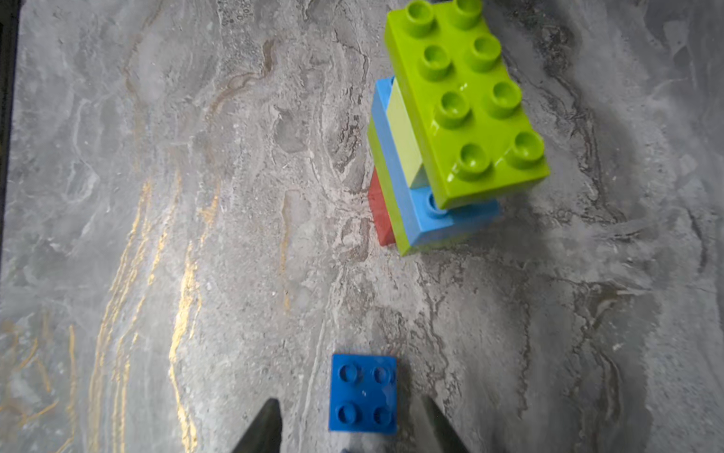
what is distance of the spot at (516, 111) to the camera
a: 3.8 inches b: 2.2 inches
a
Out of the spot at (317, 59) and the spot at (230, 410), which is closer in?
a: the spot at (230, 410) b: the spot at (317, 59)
a
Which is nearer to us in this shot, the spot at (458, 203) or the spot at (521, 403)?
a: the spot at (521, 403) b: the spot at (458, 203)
b
